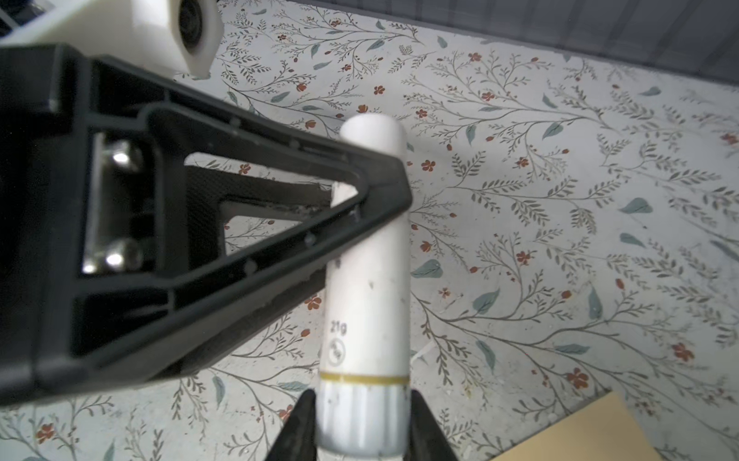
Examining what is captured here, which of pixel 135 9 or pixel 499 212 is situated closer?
pixel 135 9

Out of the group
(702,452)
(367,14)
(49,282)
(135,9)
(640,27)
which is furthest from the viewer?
(367,14)

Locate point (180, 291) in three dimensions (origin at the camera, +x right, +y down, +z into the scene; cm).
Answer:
(-3.6, 1.1, 5.8)

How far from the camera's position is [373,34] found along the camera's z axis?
1.625 feet

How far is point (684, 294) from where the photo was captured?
0.285 meters

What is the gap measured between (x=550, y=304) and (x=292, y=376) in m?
0.249

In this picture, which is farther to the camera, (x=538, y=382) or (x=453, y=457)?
(x=538, y=382)

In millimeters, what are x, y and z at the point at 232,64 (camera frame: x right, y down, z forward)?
(-224, -253, 497)

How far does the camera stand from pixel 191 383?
29.0 cm

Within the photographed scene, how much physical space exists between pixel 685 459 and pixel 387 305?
0.312 m

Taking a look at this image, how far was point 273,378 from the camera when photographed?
28.5 cm

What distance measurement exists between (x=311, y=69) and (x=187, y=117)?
453mm

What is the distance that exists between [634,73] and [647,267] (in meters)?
0.258

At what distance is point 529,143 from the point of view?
0.374 metres

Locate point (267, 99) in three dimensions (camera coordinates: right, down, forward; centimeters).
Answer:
(-15.1, -18.1, 45.3)

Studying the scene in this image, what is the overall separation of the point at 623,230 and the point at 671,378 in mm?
128

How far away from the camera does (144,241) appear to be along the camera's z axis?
6.4 centimetres

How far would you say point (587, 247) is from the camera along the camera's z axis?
12.30 inches

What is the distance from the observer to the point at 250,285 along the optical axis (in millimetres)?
64

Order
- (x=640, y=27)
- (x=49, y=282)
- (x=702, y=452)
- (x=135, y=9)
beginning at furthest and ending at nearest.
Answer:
(x=640, y=27) > (x=702, y=452) > (x=135, y=9) > (x=49, y=282)

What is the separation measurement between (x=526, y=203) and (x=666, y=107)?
21.7 centimetres

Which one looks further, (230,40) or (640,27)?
(230,40)

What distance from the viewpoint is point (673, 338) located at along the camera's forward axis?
27.0 cm
